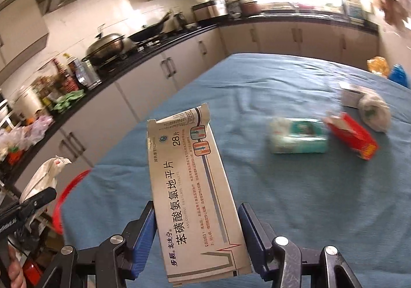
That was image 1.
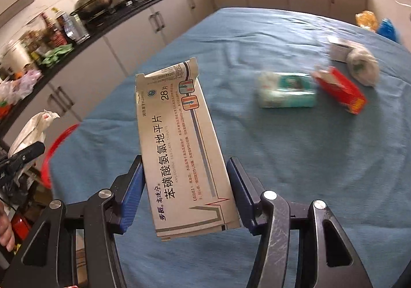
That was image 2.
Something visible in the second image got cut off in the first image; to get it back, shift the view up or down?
Down
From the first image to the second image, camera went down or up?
Down
